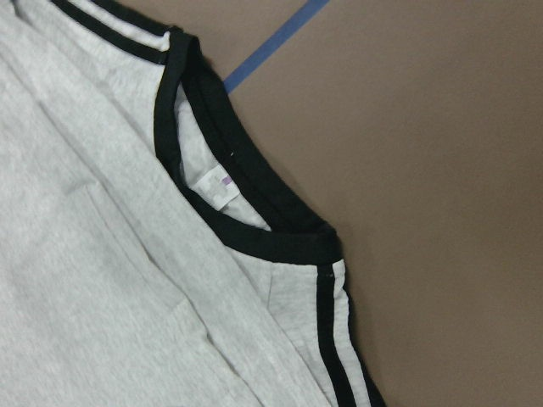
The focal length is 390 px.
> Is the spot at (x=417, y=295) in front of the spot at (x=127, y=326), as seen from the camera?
Yep
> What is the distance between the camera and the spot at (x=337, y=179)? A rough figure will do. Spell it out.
Two hundred fifty-three millimetres
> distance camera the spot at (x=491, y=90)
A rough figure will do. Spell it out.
Two hundred twenty-eight millimetres
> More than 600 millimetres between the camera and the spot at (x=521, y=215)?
Nope
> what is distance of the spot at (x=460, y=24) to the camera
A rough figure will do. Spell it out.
Two hundred thirty-one millimetres
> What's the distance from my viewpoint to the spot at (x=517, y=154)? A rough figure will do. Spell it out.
Two hundred twenty-five millimetres
